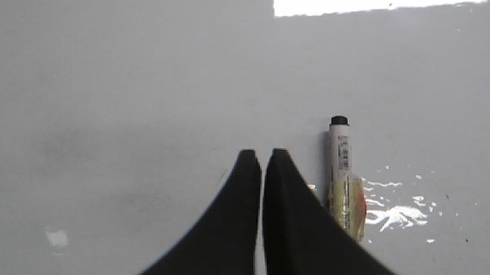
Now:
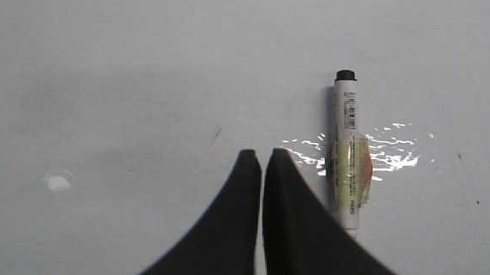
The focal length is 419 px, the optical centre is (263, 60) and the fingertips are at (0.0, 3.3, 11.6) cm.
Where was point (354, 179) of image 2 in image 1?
[349, 217]
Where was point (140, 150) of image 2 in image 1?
[150, 191]
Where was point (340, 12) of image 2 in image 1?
[335, 64]
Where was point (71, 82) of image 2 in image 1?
[89, 127]
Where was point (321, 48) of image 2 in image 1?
[318, 96]
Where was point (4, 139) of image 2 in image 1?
[25, 181]
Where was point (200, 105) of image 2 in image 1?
[206, 149]
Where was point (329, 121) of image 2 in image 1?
[325, 163]
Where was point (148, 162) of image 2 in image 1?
[157, 202]
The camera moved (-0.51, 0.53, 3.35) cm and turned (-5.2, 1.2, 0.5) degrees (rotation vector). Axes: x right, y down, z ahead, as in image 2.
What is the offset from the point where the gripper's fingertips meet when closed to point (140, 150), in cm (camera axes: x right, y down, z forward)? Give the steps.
Same point in image 1: (150, 191)
Lens distortion: small
With the camera's turn undone = (150, 191) rotated by (5.2, -1.2, -0.5) degrees = (144, 152)
Shift in x = 144 - 140 = 4 px, too small to triangulate
Estimated depth ≈ 30.9 cm
Right of the camera = (x - centre x) × depth / focal length = (140 - 263) × 30.9 / 419 = -9.1 cm
Down from the camera = (y - centre y) × depth / focal length = (150 - 60) × 30.9 / 419 = 6.6 cm
From the fingertips = (right, down, depth) - fingertips = (-9.1, 6.6, 30.9) - (0.0, 3.3, 11.6) = (-9.1, 3.3, 19.3) cm
Would closing now pinch that exact spot? no
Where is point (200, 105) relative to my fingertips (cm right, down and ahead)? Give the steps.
Same point in image 1: (206, 149)
Lens distortion: small
With the camera's turn undone = (206, 149) rotated by (5.2, -1.2, -0.5) degrees = (199, 111)
Shift in y = 111 - 105 = 6 px, too small to triangulate
Estimated depth ≈ 31.5 cm
Right of the camera = (x - centre x) × depth / focal length = (200 - 263) × 31.5 / 419 = -4.7 cm
Down from the camera = (y - centre y) × depth / focal length = (105 - 60) × 31.5 / 419 = 3.4 cm
From the fingertips = (right, down, depth) - fingertips = (-4.7, 3.4, 31.5) - (0.0, 3.3, 11.6) = (-4.7, 0.1, 19.9) cm
Would closing now pinch that exact spot? no
